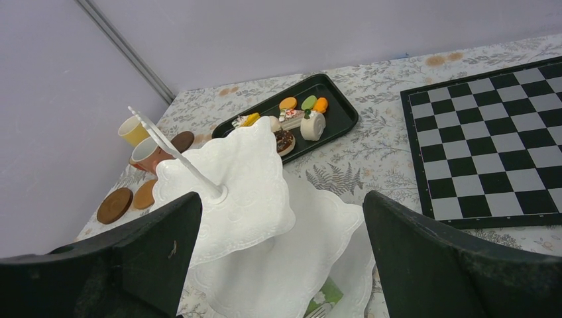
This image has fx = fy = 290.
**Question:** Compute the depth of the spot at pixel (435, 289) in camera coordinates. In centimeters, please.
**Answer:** Roughly 8.0 cm.

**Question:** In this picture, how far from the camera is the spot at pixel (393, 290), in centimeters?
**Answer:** Roughly 11.2 cm.

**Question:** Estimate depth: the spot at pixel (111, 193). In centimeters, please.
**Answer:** Roughly 83.6 cm.

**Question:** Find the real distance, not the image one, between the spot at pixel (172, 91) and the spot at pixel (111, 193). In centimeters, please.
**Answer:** Roughly 43.4 cm.

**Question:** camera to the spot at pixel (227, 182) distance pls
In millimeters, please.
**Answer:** Roughly 293 mm.

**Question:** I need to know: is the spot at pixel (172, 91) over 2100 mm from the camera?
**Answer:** No.

